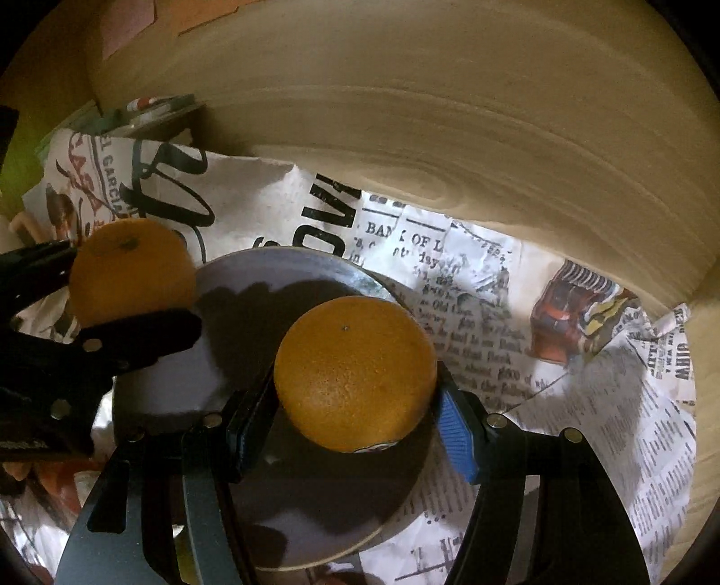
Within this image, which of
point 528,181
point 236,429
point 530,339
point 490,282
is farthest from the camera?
point 490,282

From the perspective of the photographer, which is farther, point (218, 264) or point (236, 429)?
point (218, 264)

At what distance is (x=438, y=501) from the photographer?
10.8 centimetres

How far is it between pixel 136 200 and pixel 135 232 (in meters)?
0.117

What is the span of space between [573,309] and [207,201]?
0.306 meters

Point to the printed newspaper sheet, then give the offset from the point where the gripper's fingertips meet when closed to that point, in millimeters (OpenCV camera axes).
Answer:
(518, 311), offset (126, -26, 58)

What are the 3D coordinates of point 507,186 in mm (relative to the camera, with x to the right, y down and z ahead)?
(105, -76, 157)

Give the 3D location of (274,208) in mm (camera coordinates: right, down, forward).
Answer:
(-60, -68, 199)

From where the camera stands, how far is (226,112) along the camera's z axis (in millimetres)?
193

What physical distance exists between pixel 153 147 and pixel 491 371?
0.914 ft

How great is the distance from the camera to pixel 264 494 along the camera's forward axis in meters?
0.108

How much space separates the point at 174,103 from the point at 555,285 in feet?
1.225

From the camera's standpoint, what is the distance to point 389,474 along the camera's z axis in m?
0.108

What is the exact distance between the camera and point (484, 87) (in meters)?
0.115

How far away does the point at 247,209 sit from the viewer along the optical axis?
0.198 m

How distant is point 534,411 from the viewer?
137mm

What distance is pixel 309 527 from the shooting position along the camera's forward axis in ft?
0.309

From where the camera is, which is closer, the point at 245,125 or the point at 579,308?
the point at 579,308
